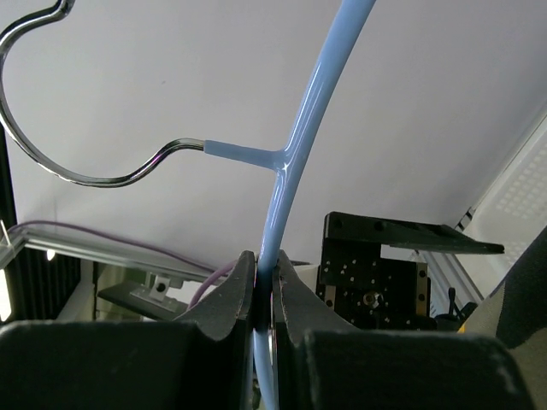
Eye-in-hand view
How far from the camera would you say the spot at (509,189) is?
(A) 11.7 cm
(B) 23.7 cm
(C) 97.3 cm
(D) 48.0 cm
(D) 48.0 cm

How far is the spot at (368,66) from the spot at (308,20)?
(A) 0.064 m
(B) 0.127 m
(B) 0.127 m

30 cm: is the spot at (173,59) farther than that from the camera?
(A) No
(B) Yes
(B) Yes

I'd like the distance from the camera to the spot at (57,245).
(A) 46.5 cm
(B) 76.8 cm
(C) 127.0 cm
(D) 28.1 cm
(B) 76.8 cm

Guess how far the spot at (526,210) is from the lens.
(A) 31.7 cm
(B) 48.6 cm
(B) 48.6 cm

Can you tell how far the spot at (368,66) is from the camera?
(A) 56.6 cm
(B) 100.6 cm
(A) 56.6 cm

